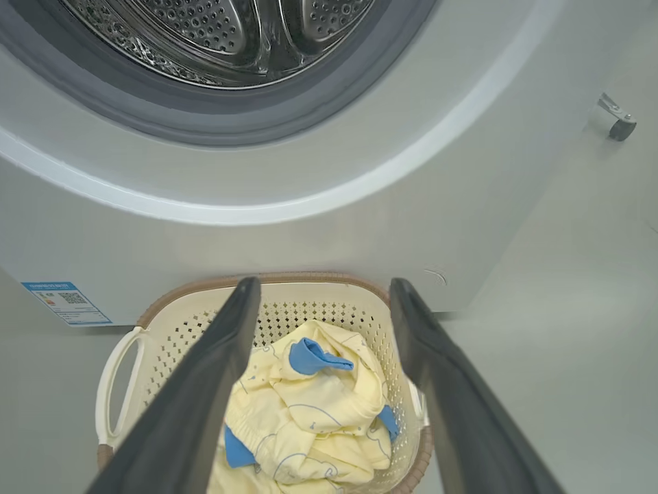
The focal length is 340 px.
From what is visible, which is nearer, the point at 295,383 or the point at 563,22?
the point at 563,22

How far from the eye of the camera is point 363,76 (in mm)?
237

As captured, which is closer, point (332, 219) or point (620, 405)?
point (332, 219)

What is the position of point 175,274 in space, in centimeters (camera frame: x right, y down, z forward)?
(-17.3, 3.1, 37.6)

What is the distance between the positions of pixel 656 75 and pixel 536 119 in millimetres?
1394

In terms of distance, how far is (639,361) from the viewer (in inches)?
18.35

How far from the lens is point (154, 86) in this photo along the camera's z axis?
253 mm

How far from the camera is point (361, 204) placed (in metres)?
0.312

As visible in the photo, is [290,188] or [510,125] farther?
[290,188]

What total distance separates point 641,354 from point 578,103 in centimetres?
43.1

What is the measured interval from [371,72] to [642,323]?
0.572 metres

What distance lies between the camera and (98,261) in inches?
13.82

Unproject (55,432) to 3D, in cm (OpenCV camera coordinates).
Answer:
(-33.5, 22.8, 39.9)

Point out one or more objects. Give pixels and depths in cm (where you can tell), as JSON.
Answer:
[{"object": "steel drum", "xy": [215, 27]}, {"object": "blue sticker", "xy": [66, 301], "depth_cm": 40.9}]

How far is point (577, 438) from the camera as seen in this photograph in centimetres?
40.4

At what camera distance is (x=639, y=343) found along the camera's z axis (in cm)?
48.4

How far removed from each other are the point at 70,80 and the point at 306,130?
17.1 cm

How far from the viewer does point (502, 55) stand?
0.743ft
